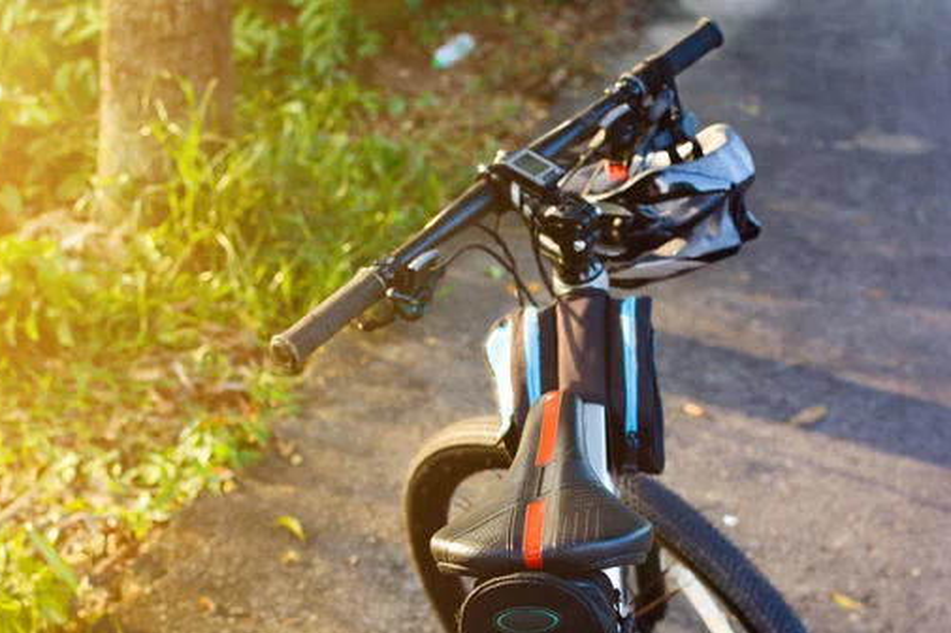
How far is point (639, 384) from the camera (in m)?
2.047
